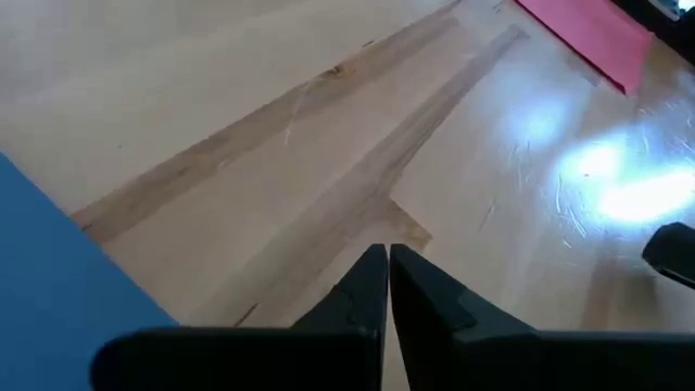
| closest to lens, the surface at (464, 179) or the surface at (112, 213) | The surface at (112, 213) |
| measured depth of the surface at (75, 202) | 10.0 cm |
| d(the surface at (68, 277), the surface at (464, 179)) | 15.4 cm |
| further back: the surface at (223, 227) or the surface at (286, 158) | The surface at (286, 158) |
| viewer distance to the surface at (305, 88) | 15.9 cm |
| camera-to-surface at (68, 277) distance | 9.0 cm |
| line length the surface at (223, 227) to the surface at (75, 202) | 4.1 cm |
